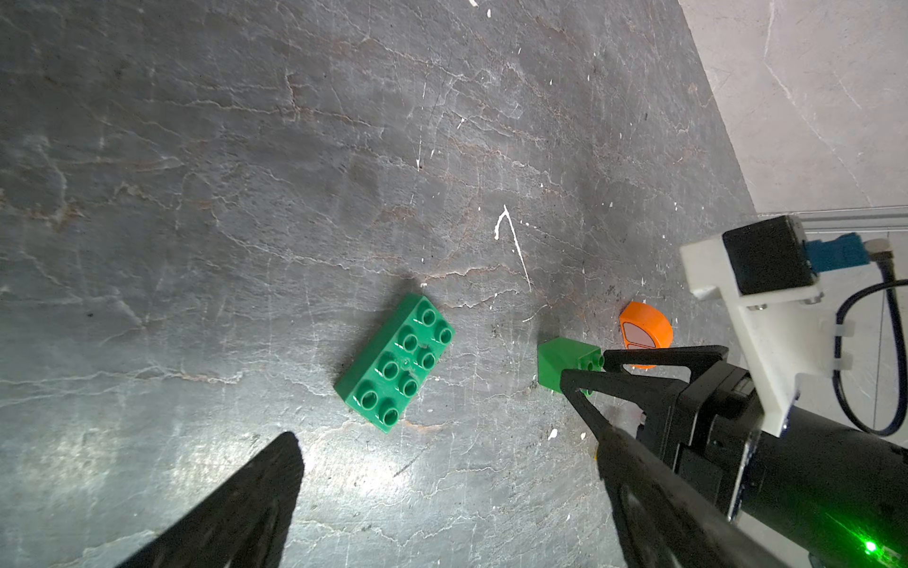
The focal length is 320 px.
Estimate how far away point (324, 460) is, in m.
0.166
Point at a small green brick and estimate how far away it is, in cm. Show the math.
Position in the image: (379, 383)
Edges: (371, 339), (423, 380)
Span in the image = sqrt((423 - 371)^2 + (380 - 339)^2) = 66 px
Real span: about 3.6 cm
Depth = focal length * real span / span in the image = 320 * 3.6 / 66 = 17.5 cm
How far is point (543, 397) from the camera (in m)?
0.274
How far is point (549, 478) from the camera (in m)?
0.285
